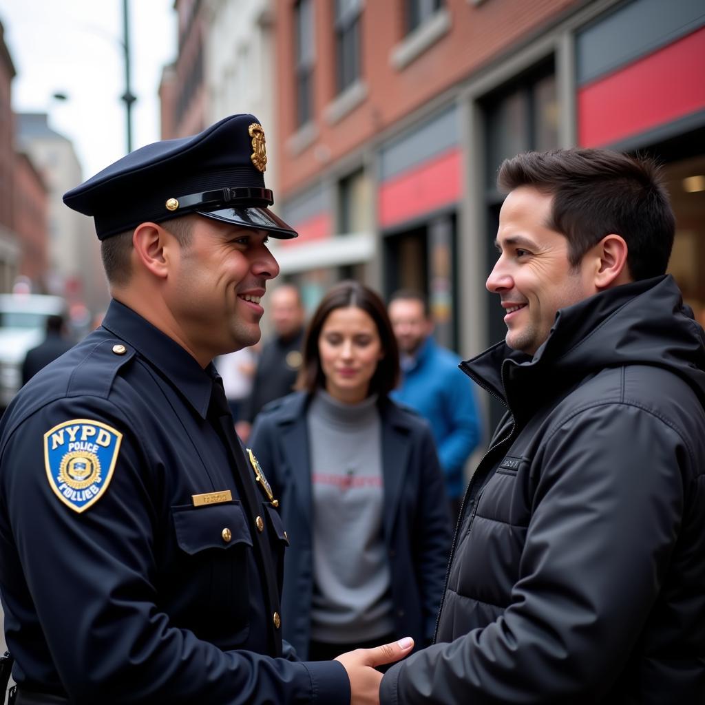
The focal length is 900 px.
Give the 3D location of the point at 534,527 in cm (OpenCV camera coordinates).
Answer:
(37, 35, 180)

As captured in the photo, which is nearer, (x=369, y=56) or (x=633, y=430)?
(x=633, y=430)

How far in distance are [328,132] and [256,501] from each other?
13044 millimetres

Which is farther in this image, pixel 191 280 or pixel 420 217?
pixel 420 217

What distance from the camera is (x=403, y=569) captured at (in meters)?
3.68

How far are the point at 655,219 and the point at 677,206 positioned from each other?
4245 millimetres

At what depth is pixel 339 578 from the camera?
3.70 m

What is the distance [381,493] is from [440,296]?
6.76 meters

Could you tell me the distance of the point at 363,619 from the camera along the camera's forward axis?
3.63 m

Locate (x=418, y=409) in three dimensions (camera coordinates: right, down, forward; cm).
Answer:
(43, 37, 586)

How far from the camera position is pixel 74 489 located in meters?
1.76

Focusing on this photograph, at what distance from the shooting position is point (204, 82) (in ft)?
104

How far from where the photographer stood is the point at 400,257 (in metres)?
12.2

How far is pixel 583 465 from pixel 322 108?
14002 millimetres

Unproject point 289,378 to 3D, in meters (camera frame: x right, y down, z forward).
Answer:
(-0.51, 0.21, 7.25)

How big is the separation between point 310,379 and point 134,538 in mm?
2411

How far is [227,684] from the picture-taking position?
1.85 meters

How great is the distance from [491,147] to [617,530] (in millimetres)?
7808

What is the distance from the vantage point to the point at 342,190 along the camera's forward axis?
14.7m

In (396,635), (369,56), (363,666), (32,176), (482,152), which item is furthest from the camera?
(32,176)

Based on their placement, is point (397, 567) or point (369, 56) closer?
point (397, 567)

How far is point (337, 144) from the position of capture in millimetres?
14219

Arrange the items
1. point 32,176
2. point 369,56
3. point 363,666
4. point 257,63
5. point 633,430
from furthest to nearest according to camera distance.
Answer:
point 32,176
point 257,63
point 369,56
point 363,666
point 633,430
